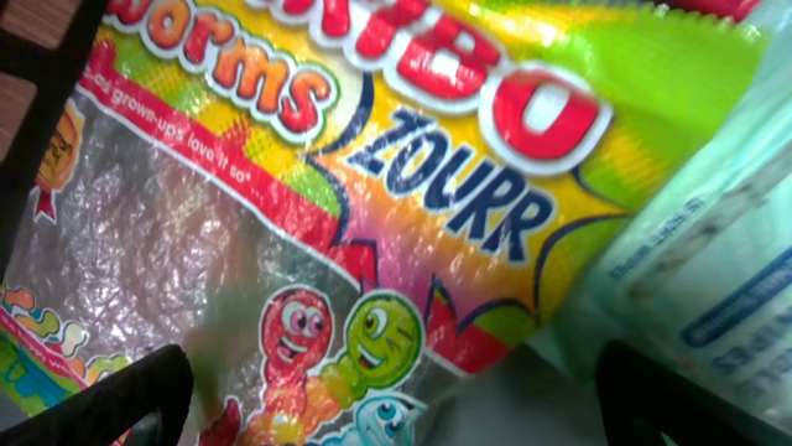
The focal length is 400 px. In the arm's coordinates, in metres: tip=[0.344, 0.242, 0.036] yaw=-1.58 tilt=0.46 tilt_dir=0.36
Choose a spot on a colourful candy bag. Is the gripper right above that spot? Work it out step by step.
Colourful candy bag: pixel (342, 196)
Going straight down, the gripper lands at: (393, 366)
Offset right in the image ≈ -0.007 m
Offset up in the image ≈ 0.040 m
Image right, in the arm's axes = (cos(yaw), sin(yaw)) = (cos(-1.58), sin(-1.58)) = (-0.009, -1.000)
Image up, in the arm's axes = (-sin(yaw), cos(yaw)) = (1.000, -0.009)
Move = offset right * image right + offset up * image up = -0.007 * (-0.009, -1.000) + 0.040 * (1.000, -0.009) = (0.040, 0.007) m
New position = tip + move = (0.344, 0.242) + (0.040, 0.007) = (0.384, 0.249) m
Length of the move = sqrt(0.040^2 + 0.007^2) = 0.041 m
Lined up (within 0.02 m)? 0.041 >= 0.02, so no
